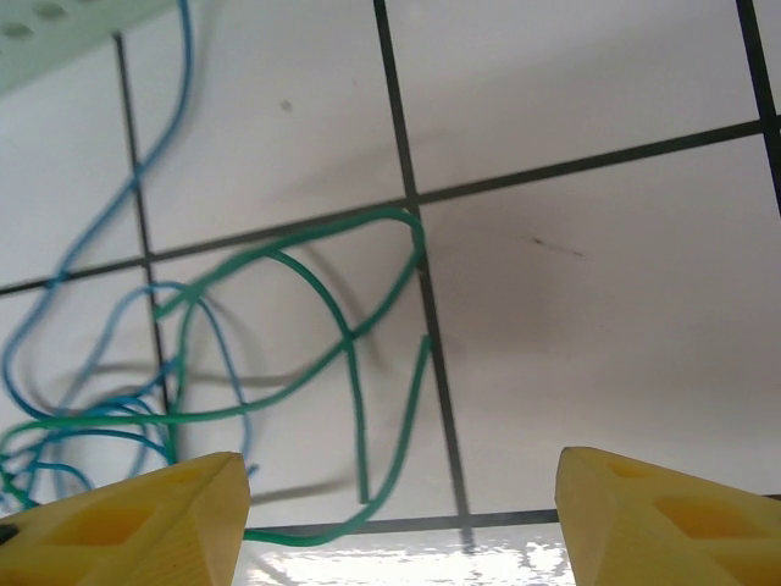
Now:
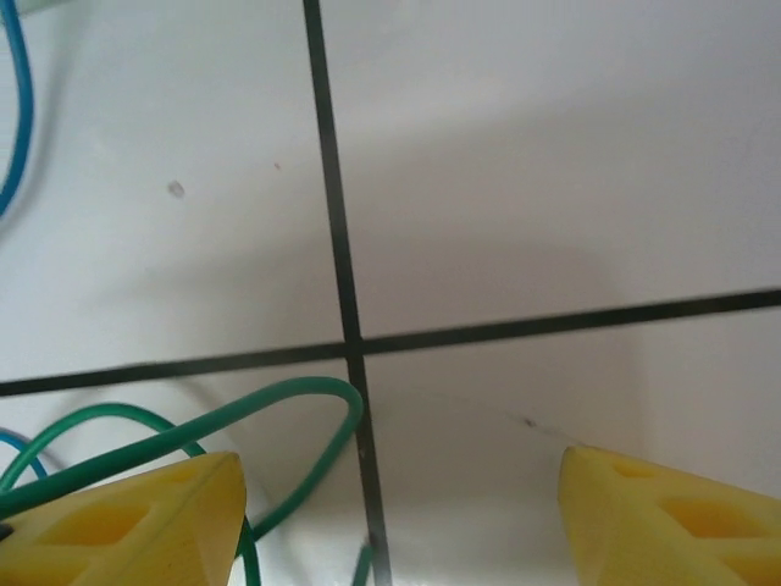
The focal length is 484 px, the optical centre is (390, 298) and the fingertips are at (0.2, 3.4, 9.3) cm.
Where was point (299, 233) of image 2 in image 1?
[372, 129]
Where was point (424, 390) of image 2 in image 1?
[461, 226]
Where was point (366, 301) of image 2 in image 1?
[419, 167]
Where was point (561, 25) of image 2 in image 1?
out of view
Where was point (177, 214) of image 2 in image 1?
[289, 123]
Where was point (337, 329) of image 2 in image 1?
[400, 187]
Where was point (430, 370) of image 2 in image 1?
[465, 211]
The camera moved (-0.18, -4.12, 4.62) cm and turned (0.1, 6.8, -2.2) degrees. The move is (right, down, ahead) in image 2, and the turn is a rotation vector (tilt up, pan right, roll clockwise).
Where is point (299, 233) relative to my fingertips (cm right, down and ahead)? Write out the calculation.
In image 1: (372, 129)
Lens distortion: small
Without the rotation = (372, 129) rotated by (-0.1, -6.8, 2.2) degrees = (321, 126)
Shift in y = 126 - 233 = -107 px
Pixels from centre = 126 - 298 = -172 px
Depth = (focal length · move down - pixels from centre · move ahead) / shift = (484 · (-4.12) - (-172) · 4.62) / (-107) = (-1994.08 - (-794.64)) / (-107) = -1199.44 / (-107) = 11.2 cm
Right of the camera = (x - centre x) · depth / focal length = (299 - 390) · 11.2 / 484 = -2.1 cm
Down from the camera = (y - centre y) · depth / focal length = (233 - 298) · 11.2 / 484 = -1.5 cm
Offset = (right, down, depth) - fingertips = (-2.1, -1.5, 11.2) - (0.2, 3.4, 9.3) = (-2.3, -4.9, 1.9) cm
Between the fingers? no
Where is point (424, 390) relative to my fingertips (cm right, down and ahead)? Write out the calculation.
In image 1: (461, 226)
Lens distortion: small
Without the rotation = (461, 226) rotated by (-0.1, -6.8, 2.2) degrees = (406, 229)
Shift in y = 229 - 390 = -161 px
Pixels from centre = 229 - 298 = -69 px
Depth = (focal length · move down - pixels from centre · move ahead) / shift = (484 · (-4.12) - (-69) · 4.62) / (-161) = (-1994.08 - (-318.78)) / (-161) = -1675.3 / (-161) = 10.4 cm
Right of the camera = (x - centre x) · depth / focal length = (424 - 390) · 10.4 / 484 = 0.7 cm
Down from the camera = (y - centre y) · depth / focal length = (390 - 298) · 10.4 / 484 = 2.0 cm
Offset = (right, down, depth) - fingertips = (0.7, 2.0, 10.4) - (0.2, 3.4, 9.3) = (0.5, -1.4, 1.1) cm
Between the fingers? no
